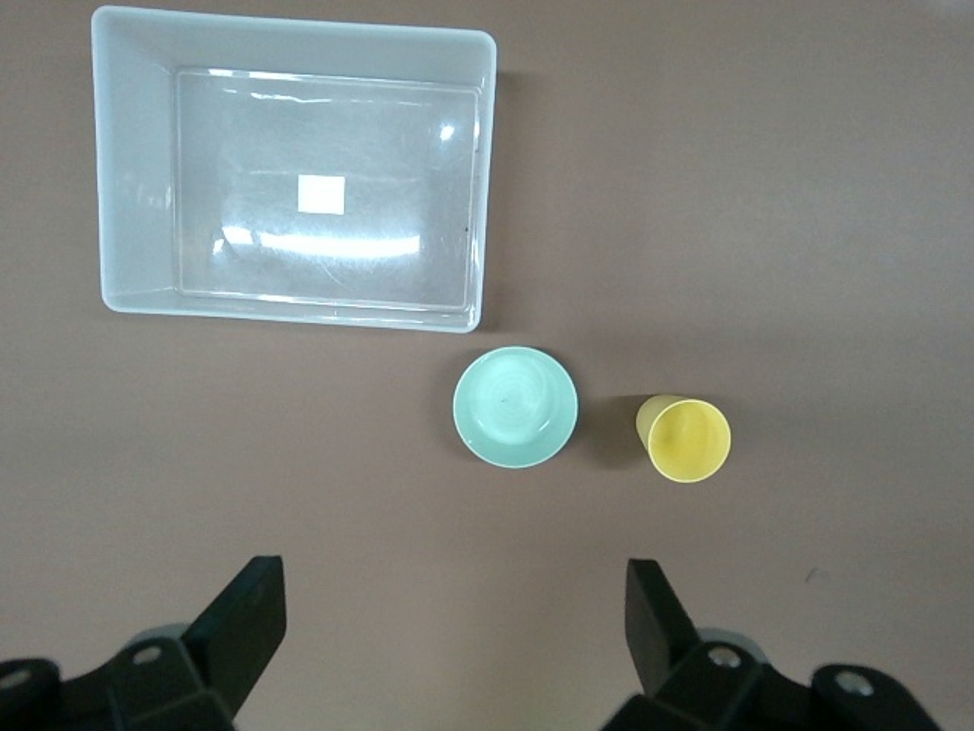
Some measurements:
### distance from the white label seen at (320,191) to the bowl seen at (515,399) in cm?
~28.5 centimeters

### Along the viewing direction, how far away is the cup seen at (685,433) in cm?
~61.3 centimeters

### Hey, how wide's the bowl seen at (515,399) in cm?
~12.4 centimeters

